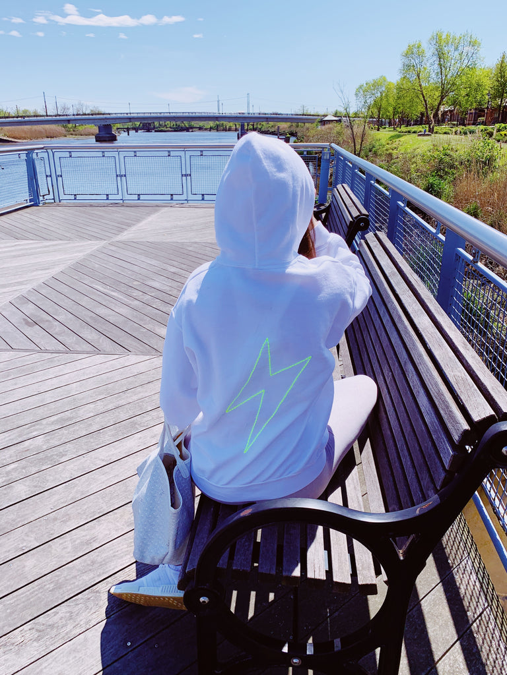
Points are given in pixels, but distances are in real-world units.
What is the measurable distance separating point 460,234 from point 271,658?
1.39 meters

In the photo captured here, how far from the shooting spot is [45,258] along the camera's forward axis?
6113mm

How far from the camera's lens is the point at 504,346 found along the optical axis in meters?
1.76

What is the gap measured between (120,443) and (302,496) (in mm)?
1476

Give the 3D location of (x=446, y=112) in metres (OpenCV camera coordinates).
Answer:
(27.29, -31.86, 70.88)

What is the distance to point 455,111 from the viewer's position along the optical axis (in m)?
69.6

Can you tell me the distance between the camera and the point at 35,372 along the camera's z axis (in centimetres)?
343

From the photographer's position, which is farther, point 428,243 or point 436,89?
point 436,89

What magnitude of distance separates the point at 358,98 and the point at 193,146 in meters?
23.6

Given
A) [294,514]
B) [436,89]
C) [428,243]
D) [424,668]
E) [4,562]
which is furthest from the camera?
[436,89]

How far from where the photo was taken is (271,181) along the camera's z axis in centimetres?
117

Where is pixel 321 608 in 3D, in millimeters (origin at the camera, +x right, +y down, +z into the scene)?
(245, 972, 1795)

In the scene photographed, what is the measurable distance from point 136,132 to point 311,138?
53081mm

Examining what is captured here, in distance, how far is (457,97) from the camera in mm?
60500

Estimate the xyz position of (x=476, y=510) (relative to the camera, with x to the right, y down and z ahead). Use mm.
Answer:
(776, 604, 1747)

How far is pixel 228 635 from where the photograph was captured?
137cm

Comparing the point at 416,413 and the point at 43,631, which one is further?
the point at 43,631

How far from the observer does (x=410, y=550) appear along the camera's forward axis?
1.19 m

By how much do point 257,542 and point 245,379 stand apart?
487mm

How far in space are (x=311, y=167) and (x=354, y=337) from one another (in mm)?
8320

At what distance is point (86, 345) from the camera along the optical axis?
12.6ft

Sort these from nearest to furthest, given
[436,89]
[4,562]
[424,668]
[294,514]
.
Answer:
[294,514] → [424,668] → [4,562] → [436,89]

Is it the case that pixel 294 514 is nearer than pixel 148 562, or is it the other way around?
pixel 294 514
